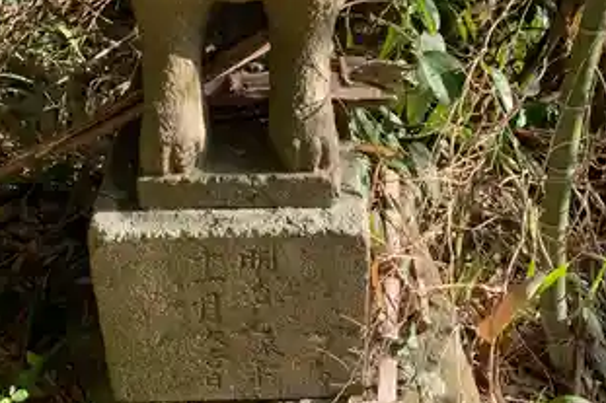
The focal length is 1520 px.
### Can you tell how far the spot at pixel 532,382 is from the camera?
About 2.13 meters.

### How far is the spot at pixel 408,353 from the spot at pixel 532,382?
0.32 meters or so.

### From where this photo was taken, how far away is the stone pedestal?
The camera is 1.75 meters from the stone pedestal.

### Find the depth of the spot at pixel 129,211.
The spot at pixel 129,211 sits about 1.73 meters away.

### Estimate depth: the spot at pixel 277,256.
Estimated at 1.72 meters.

### Any idea how far the spot at pixel 277,256 is from the stone pedestal located at 232,296?
Best guess: 0.08 meters.

### Give the depth of the spot at pixel 408,353 relative to the camera.
Roughly 1.89 meters.

